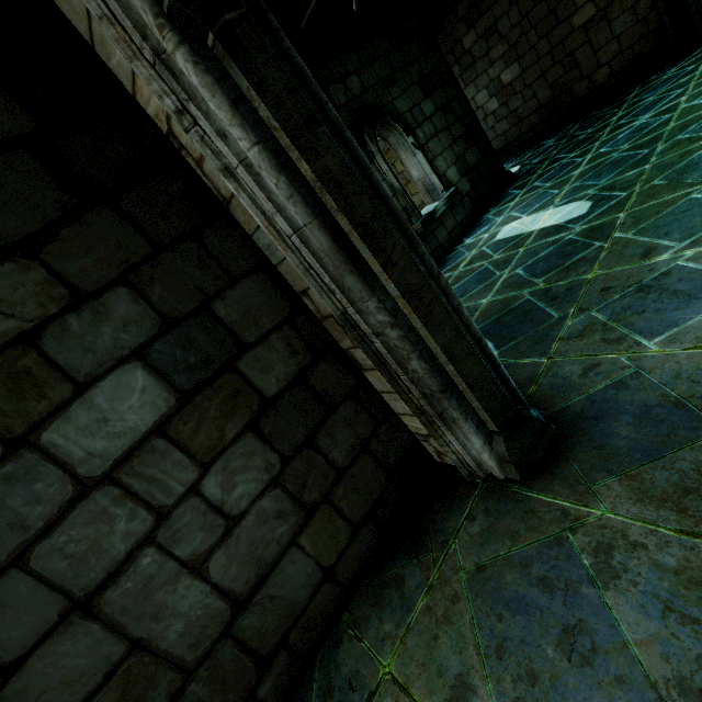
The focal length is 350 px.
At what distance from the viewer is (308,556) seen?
2.27m

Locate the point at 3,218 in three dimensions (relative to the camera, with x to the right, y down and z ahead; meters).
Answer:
(-1.61, -0.61, 1.63)

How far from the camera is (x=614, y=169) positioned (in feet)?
17.2

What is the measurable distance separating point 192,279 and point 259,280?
1.28ft

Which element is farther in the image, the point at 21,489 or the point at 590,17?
the point at 590,17

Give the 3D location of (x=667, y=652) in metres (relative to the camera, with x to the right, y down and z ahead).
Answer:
(1.21, 1.15, 1.34)

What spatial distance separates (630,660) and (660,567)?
1.33 feet

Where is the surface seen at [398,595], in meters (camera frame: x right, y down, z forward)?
(0.30, 1.54, 2.21)

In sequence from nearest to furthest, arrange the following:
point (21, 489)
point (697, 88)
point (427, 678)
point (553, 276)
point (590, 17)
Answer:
point (21, 489) → point (427, 678) → point (553, 276) → point (697, 88) → point (590, 17)

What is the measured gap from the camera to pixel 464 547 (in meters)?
2.18

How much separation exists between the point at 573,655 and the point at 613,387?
1.60 meters

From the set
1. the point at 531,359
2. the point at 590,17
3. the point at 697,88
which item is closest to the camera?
the point at 531,359

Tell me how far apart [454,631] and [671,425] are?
1.64 meters

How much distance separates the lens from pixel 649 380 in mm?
2254

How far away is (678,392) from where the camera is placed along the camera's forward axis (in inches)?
81.8

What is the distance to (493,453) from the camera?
233 centimetres

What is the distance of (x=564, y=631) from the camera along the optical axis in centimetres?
158

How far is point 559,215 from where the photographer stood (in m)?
5.21

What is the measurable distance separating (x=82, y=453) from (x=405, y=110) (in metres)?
8.08

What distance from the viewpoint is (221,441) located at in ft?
6.71

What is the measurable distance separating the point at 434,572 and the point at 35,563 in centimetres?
208

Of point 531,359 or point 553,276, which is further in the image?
point 553,276

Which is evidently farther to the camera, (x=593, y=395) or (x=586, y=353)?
(x=586, y=353)
